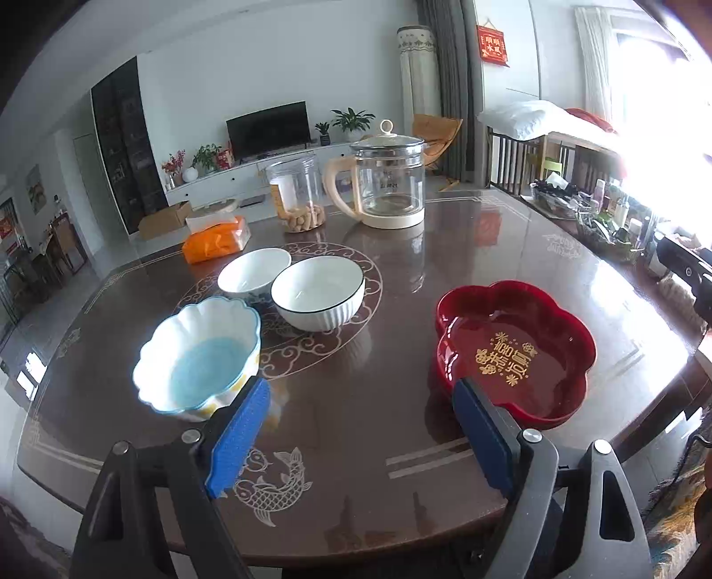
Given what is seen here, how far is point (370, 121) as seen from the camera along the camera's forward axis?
8.081 ft

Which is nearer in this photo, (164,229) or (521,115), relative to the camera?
(521,115)

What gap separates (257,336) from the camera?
271mm

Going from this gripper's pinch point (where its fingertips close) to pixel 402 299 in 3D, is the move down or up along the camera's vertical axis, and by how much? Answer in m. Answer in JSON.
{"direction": "up", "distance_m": 0.044}

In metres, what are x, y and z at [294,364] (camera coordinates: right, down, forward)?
(-0.075, 0.067, 0.305)

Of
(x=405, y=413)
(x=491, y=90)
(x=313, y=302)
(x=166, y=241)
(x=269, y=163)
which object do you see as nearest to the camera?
(x=405, y=413)

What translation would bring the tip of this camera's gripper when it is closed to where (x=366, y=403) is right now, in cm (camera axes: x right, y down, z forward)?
(0.6, 6.1, 12.9)

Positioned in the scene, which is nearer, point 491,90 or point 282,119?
point 491,90

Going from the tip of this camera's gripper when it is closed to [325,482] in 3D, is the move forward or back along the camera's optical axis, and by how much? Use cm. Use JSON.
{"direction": "forward", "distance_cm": 7.0}

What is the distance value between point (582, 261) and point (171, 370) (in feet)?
2.363

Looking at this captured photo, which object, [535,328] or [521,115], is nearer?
[535,328]

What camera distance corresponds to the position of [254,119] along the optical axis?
2.229 m

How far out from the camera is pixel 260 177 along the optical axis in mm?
2534

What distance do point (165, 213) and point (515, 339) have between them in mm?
3125

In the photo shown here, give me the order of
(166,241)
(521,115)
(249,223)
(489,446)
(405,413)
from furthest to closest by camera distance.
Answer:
(166,241)
(521,115)
(249,223)
(405,413)
(489,446)

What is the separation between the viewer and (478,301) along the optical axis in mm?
293

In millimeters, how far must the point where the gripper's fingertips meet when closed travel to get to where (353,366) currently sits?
168

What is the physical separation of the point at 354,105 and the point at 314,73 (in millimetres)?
578

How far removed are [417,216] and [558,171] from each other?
2.023 m

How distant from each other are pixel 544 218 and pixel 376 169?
44.7 cm

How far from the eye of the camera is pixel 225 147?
2.361 metres

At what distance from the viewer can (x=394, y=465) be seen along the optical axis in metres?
0.208

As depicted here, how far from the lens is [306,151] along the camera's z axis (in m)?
2.485

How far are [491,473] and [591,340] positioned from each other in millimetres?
245

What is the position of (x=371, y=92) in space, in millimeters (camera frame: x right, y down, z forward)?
(125, -2271, 2268)

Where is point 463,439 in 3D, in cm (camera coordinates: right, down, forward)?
(9.4, 12.1, 21.7)

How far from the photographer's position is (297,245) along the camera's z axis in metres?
0.534
